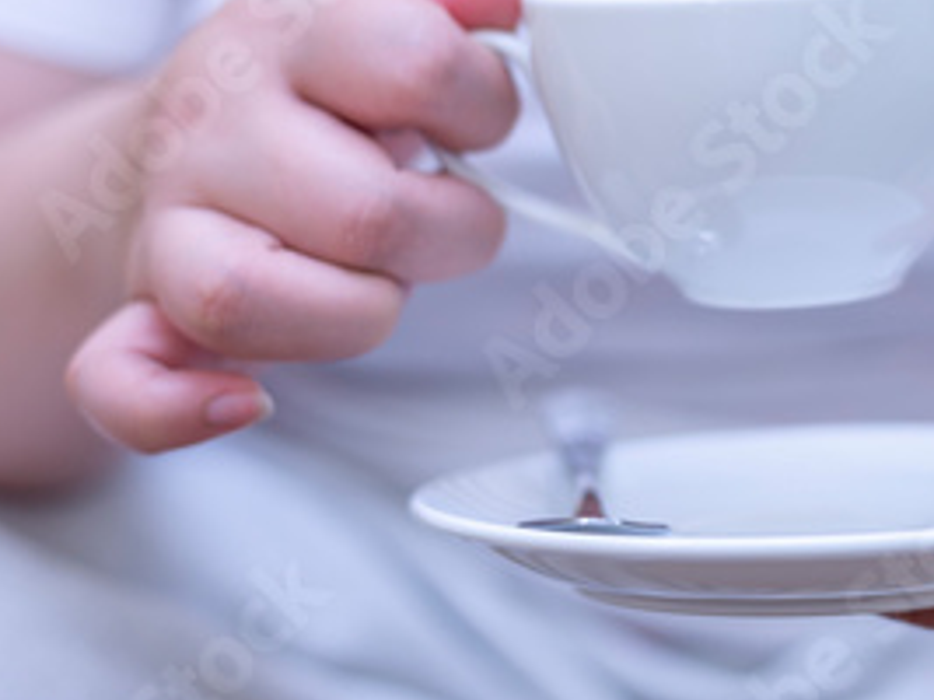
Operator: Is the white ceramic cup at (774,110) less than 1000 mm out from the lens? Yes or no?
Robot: Yes
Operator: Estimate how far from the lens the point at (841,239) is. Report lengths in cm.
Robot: 60.6 cm
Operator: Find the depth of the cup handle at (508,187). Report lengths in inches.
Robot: 24.6 in
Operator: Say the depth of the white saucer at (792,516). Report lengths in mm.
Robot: 633 mm
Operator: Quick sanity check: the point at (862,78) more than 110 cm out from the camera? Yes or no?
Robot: No
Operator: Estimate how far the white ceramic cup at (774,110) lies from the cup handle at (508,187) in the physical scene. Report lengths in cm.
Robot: 7.0 cm
